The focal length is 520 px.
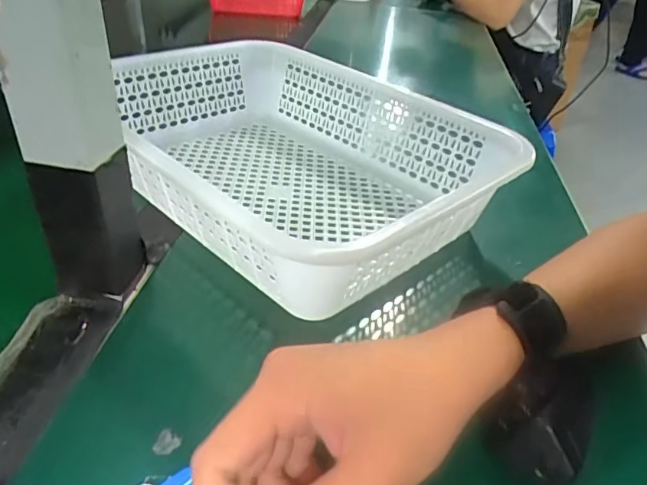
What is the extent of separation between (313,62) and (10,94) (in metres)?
0.366

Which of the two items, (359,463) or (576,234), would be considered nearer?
(359,463)

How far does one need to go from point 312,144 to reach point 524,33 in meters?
1.316

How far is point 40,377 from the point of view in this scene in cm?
29.3

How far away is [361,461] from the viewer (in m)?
0.203

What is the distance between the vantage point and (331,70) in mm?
559

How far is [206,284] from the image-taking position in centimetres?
37.2

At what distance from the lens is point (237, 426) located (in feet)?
0.651

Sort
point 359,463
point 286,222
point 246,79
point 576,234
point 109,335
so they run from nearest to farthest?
point 359,463, point 109,335, point 286,222, point 576,234, point 246,79

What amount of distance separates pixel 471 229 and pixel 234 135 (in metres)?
0.283

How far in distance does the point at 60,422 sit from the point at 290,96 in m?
0.440

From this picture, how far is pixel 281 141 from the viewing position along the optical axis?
581 millimetres

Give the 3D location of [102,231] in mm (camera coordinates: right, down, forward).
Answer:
(-132, -7, 310)

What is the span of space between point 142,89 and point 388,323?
0.362 meters

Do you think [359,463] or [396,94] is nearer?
[359,463]

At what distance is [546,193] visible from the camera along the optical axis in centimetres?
51.4

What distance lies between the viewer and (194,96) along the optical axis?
57.7 centimetres

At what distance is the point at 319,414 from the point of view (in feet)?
0.662

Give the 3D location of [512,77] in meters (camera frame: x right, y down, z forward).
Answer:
(0.585, -0.511, 1.609)

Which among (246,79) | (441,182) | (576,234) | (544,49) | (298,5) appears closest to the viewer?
(441,182)

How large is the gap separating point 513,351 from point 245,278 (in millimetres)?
196

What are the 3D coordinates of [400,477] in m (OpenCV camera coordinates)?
(0.030, 0.093, 0.205)

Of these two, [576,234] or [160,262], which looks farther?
[576,234]
